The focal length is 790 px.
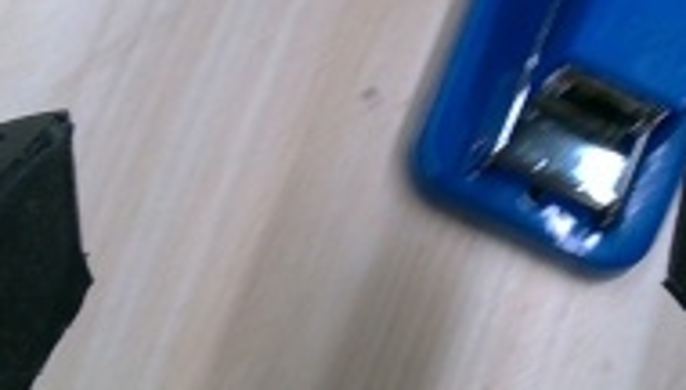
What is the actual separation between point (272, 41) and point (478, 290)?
6.4 cm

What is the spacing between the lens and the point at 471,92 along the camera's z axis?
149 millimetres

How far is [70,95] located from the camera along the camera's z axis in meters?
0.15

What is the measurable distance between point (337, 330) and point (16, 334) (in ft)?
0.25

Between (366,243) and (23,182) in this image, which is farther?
(366,243)

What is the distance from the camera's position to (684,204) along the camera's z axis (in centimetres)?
10.0

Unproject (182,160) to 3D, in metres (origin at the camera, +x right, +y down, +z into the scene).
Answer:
(-0.031, -0.007, 0.153)

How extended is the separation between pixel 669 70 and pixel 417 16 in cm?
5.1

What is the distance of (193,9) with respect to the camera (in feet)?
0.52

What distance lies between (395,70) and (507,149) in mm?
30

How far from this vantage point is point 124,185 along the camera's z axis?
15.1 cm

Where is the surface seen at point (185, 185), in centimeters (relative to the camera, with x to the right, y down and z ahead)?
(-3.1, -0.2, 15.2)

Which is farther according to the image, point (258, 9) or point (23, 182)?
point (258, 9)

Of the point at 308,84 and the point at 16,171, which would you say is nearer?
the point at 16,171

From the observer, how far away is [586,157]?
14.4 centimetres

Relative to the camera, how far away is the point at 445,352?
5.92 inches

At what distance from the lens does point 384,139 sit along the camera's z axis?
156 millimetres

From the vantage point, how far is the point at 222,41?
15.7 centimetres

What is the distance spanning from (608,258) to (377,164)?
0.05 meters

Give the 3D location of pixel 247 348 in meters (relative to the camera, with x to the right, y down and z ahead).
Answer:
(-0.018, 0.029, 0.148)
